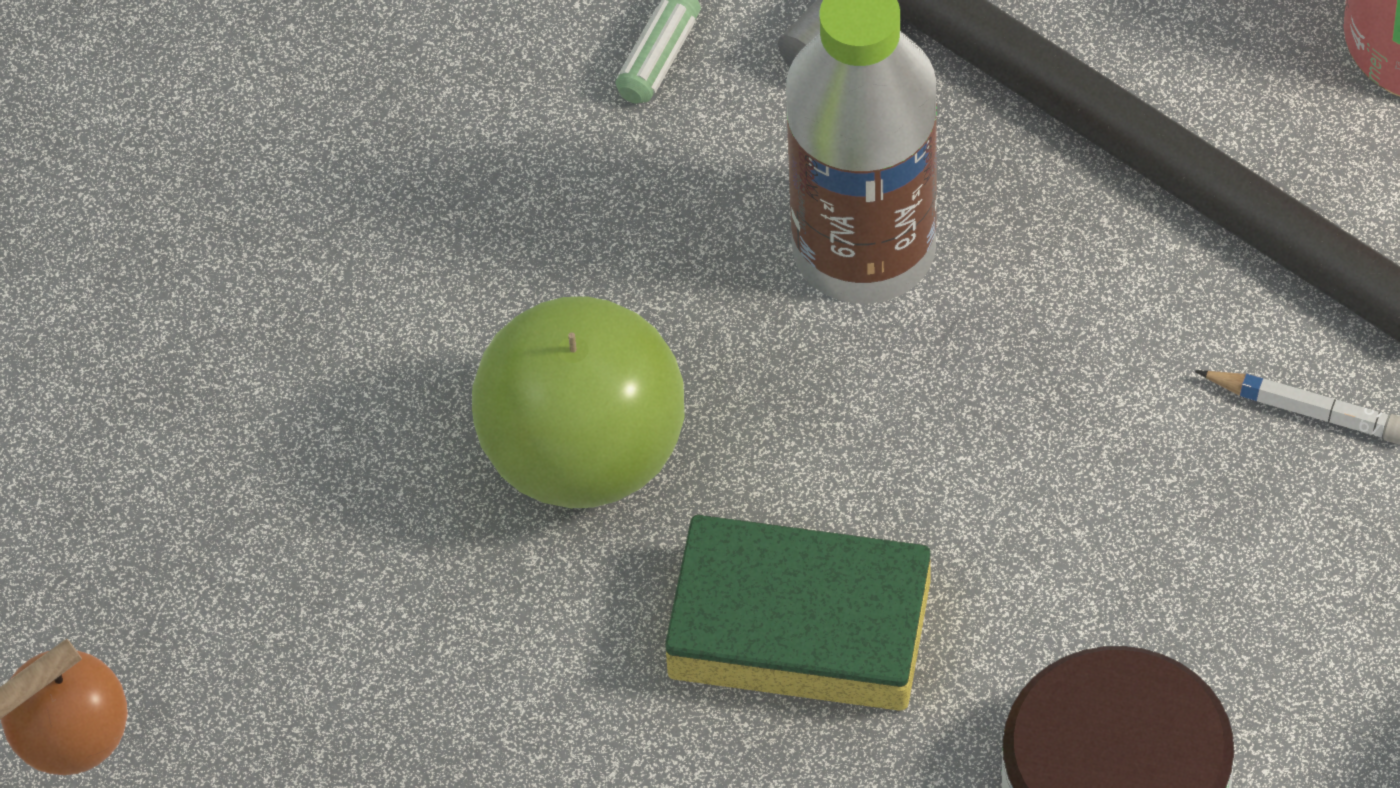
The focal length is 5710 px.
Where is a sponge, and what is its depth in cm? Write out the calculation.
Position in the image: (798, 612)
Endpoints: (675, 595), (921, 629)
Size in pixels = sqrt((921 - 675)^2 + (629 - 595)^2) = 248 px
Physical size: about 9.4 cm
Depth = focal length * physical size / size in pixels = 5710 * 9.4 / 248 = 216.4 cm
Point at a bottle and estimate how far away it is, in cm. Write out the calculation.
Position in the image: (862, 154)
Endpoints: (788, 152), (935, 152)
Size in pixels = 935 - 788 = 147 px
Physical size: about 5.6 cm
Depth = focal length * physical size / size in pixels = 5710 * 5.6 / 147 = 217.5 cm
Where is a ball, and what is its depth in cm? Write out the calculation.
Position in the image: (69, 719)
Endpoints: (26, 762), (118, 681)
Size in pixels = sqrt((118 - 26)^2 + (762 - 681)^2) = 123 px
Physical size: about 4.1 cm
Depth = focal length * physical size / size in pixels = 5710 * 4.1 / 123 = 190.3 cm
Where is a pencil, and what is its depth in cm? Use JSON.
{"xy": [1308, 404], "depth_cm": 219.9}
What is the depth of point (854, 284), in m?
2.230
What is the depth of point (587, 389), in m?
2.139
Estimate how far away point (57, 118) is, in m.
2.302
